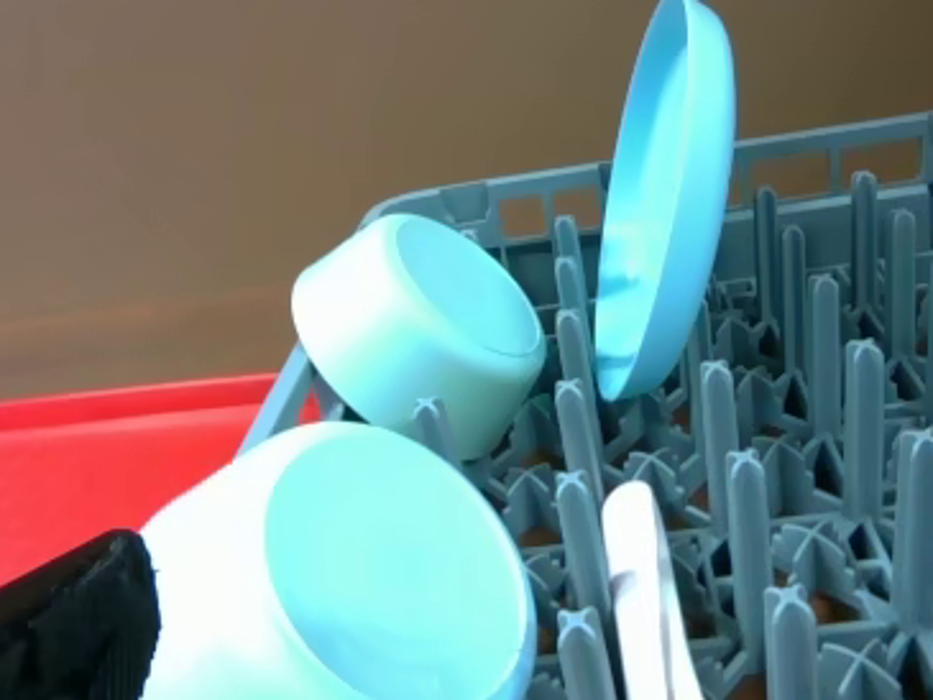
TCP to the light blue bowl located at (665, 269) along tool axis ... 20.2 cm
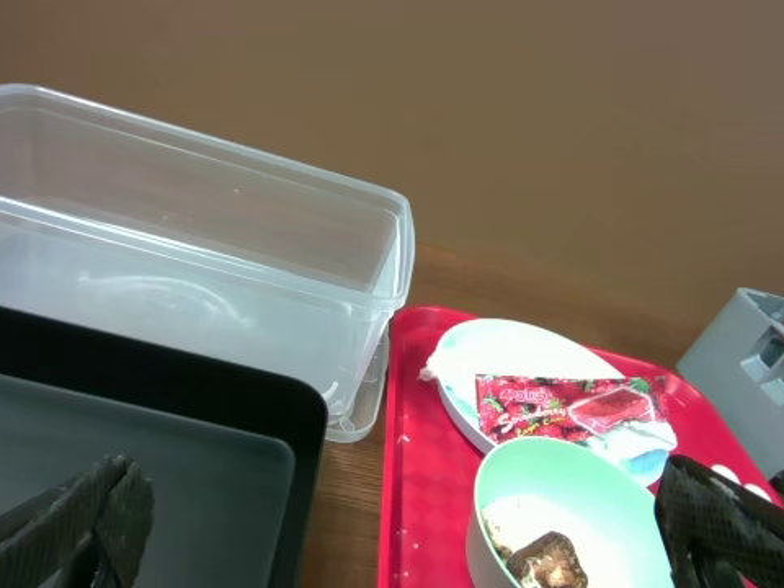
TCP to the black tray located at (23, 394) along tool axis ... 16.1 cm
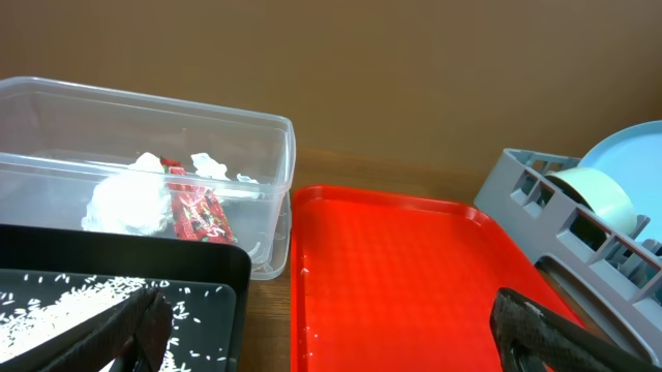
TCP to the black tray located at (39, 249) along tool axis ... 15.1 cm
